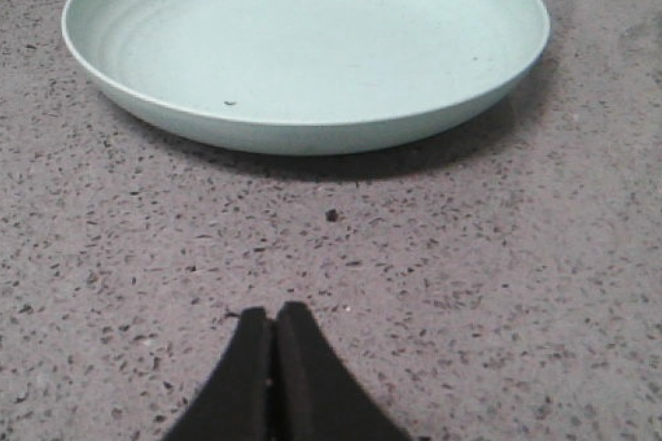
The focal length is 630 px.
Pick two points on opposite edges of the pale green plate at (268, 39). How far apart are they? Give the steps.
Real size ≈ 18.3 cm
Edges: (65, 40), (547, 40)
Size in the image = 547 - 65 = 482 px
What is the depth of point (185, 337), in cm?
16.6
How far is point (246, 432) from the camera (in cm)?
7.4
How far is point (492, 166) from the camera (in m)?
0.224
